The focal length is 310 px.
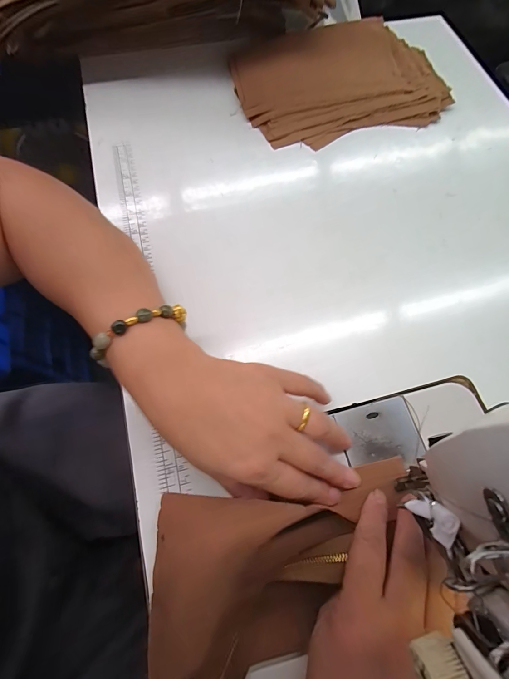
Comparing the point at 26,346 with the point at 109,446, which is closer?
the point at 109,446

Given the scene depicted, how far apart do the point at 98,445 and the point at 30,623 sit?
0.19m

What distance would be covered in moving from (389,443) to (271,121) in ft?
1.25

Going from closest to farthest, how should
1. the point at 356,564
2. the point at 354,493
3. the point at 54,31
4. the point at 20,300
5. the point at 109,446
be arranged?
1. the point at 356,564
2. the point at 354,493
3. the point at 109,446
4. the point at 54,31
5. the point at 20,300

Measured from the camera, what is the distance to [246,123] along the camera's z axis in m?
0.38

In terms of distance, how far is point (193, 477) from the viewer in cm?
24.3

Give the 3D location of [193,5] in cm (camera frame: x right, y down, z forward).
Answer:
(-7.1, -38.6, 35.9)

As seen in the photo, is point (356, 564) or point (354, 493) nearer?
point (356, 564)

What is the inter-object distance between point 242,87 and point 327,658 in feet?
1.76

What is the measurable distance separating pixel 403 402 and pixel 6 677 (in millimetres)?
436

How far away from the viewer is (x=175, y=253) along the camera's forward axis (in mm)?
488

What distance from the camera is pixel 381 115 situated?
38.5 cm

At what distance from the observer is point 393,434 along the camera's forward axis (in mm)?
258

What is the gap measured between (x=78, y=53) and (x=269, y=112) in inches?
9.97

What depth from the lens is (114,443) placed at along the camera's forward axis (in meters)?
0.31

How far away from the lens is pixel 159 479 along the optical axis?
0.24 m

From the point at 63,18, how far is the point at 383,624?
60.6cm

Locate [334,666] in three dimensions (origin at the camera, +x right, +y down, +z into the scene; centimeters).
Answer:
(4.2, 17.0, 16.1)

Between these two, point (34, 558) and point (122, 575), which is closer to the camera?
point (34, 558)

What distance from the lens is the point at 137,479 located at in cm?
24.0

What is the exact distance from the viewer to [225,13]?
1.253 ft

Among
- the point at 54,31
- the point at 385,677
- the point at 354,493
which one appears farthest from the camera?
the point at 54,31

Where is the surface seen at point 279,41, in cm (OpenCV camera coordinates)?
(3.2, -37.8, 39.5)
